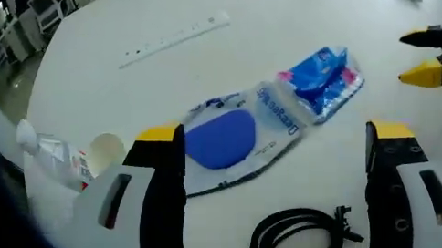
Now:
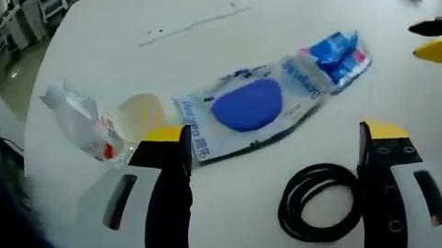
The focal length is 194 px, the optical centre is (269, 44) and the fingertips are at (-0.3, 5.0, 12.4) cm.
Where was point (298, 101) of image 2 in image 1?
[272, 138]
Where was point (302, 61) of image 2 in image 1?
[280, 89]
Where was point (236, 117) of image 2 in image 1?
[206, 153]
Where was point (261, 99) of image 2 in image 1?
[233, 134]
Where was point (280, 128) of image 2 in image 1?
[251, 168]
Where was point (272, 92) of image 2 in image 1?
[245, 125]
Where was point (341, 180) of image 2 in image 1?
[315, 223]
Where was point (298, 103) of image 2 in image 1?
[272, 140]
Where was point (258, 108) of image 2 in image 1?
[230, 143]
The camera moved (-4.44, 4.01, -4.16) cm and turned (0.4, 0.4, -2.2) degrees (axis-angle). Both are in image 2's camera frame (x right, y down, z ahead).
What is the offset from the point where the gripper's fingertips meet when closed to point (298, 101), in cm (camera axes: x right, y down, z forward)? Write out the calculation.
Match in image 1: (272, 138)
Lens distortion: too large to triangulate
Depth by eye: about 28.0 cm
Right of the camera: about 4.4 cm
Down from the camera: about 8.6 cm
Offset = (right, down, depth) - fingertips = (4.4, 8.6, 28.0) - (-0.3, 5.0, 12.4) = (4.7, 3.6, 15.6) cm
Between the fingers? no
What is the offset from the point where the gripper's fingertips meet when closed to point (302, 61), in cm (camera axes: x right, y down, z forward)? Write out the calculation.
Match in image 1: (280, 89)
Lens distortion: small
Without the rotation = (280, 89) rotated by (-0.4, -0.4, 2.2) degrees = (277, 91)
Disparity in y = 91 - 61 = 30 px
Pixels from centre = 91 - 44 = 47 px
Depth = (focal length * move down - pixels from centre * move ahead) / disparity = (194 * 4.01 - 47 * (-4.16)) / 30 = (777.94 - (-195.52)) / 30 = 973.46 / 30 = 32.4 cm
Right of the camera: about 5.7 cm
Down from the camera: about 3.0 cm
Offset = (right, down, depth) - fingertips = (5.7, 3.0, 32.4) - (-0.3, 5.0, 12.4) = (6.0, -2.0, 20.0) cm
Between the fingers? no
